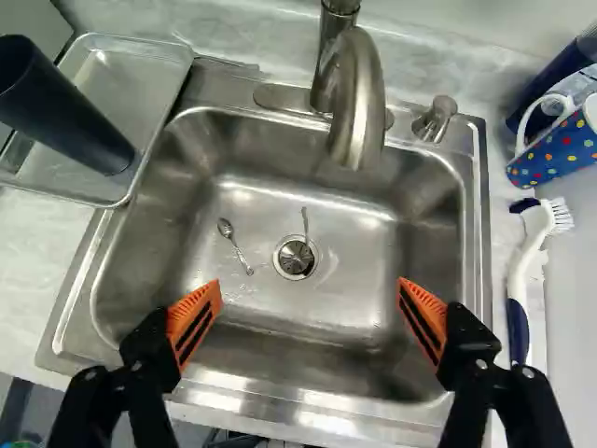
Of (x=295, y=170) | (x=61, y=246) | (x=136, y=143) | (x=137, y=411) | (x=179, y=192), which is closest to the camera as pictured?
(x=137, y=411)

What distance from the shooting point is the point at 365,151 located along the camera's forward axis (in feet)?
0.616

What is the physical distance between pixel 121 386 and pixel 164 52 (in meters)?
0.540

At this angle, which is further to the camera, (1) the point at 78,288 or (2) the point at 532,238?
(2) the point at 532,238

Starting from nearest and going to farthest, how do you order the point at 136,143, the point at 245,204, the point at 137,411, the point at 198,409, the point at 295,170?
the point at 137,411, the point at 198,409, the point at 136,143, the point at 295,170, the point at 245,204

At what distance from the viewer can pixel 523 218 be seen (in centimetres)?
37.1

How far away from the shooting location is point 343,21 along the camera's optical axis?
0.855ft

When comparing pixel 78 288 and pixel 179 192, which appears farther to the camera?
pixel 179 192

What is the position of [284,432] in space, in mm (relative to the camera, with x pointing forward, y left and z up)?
(286, 30, -259)

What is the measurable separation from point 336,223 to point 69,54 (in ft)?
2.042

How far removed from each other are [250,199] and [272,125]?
0.701 ft

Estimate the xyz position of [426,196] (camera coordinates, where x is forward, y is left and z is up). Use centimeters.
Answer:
(46.4, -24.9, 7.6)

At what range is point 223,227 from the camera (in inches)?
21.69

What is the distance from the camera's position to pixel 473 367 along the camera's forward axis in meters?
0.102

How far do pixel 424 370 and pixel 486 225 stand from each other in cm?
25.5

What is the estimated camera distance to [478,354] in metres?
0.108

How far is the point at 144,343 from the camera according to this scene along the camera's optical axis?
109mm

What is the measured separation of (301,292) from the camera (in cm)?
53.5

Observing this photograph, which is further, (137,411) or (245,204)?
(245,204)

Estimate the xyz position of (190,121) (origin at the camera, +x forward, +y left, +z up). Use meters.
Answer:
(0.411, 0.215, 0.206)

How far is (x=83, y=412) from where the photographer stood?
0.276 feet

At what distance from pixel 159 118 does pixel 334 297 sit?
1.603 ft

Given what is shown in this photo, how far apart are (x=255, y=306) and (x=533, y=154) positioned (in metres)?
0.589
